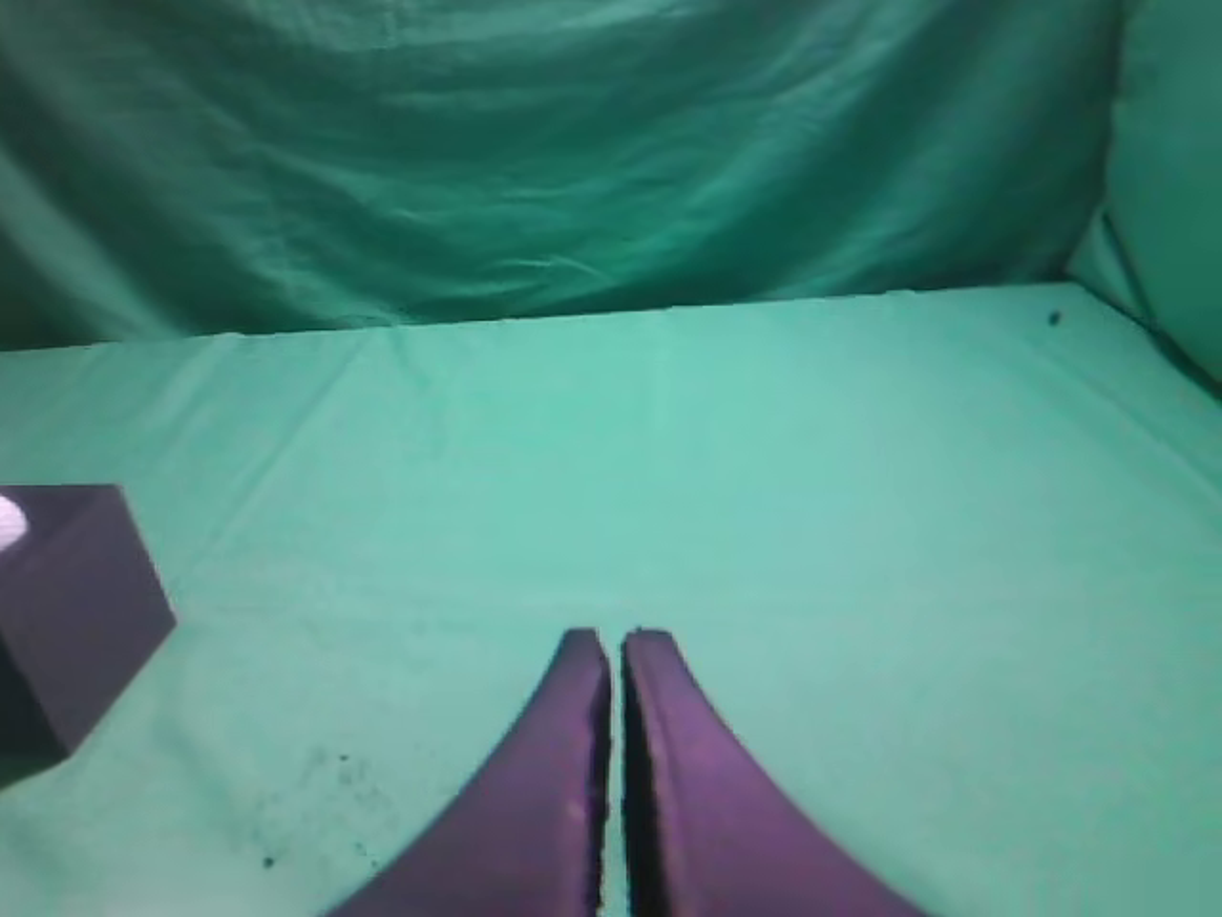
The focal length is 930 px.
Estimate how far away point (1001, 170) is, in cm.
61.5
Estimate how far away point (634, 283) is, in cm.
68.5
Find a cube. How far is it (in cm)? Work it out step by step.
Pixel: (69, 612)
Opposite edges: (87, 486), (87, 734)
Apparent span = 734 - 486 = 248 px
True span ≈ 10.1 cm
Distance = focal length × true span / apparent span = 930 × 10.1 / 248 = 37.9 cm
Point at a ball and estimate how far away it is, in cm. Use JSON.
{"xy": [10, 520], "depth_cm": 37.3}
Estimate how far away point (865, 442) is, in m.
0.493
